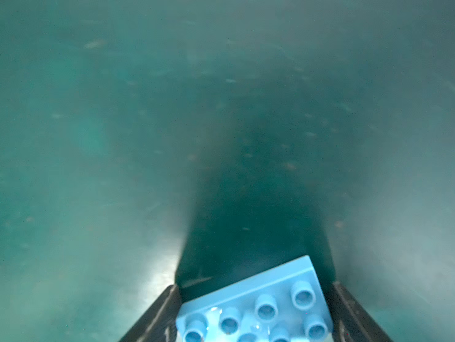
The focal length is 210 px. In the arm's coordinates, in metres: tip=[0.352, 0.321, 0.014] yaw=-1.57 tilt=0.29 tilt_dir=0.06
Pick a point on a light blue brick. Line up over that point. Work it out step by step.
Light blue brick: pixel (256, 315)
Where the gripper would land: (248, 299)
Offset right in the picture: about 0.003 m
Offset up in the picture: about 0.009 m (measured in the arm's xy plane; from this camera angle, the point appears below the landing spot)
Picture right, in the arm's axes = (cos(yaw), sin(yaw)) = (cos(-1.57), sin(-1.57)) = (0.001, -1.000)
Picture up, in the arm's axes = (-sin(yaw), cos(yaw)) = (1.000, 0.001)
Move = offset right * picture right + offset up * picture up = 0.003 * (0.001, -1.000) + 0.009 * (1.000, 0.001) = (0.009, -0.003) m
Target = tip + move = (0.352, 0.321) + (0.009, -0.003) = (0.361, 0.318) m
Length of the move = sqrt(0.009^2 + (-0.003)^2) = 0.009 m
Lined up already (within 0.02 m)? 0.009 < 0.02, so yes
